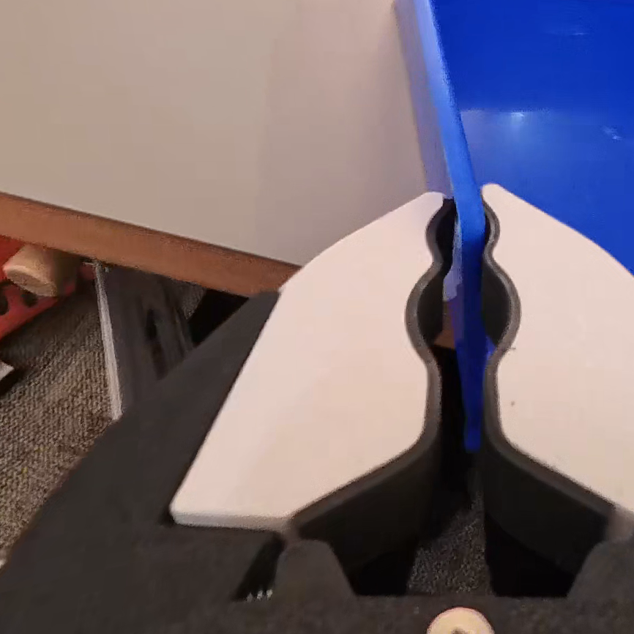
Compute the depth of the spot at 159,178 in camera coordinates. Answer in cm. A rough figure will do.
25 centimetres
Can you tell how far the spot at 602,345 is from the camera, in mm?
78 millimetres
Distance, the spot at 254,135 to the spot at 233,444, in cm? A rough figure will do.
21 centimetres
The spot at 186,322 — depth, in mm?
546 millimetres
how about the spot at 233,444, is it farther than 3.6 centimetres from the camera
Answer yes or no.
yes
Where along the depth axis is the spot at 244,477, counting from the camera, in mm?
74 millimetres
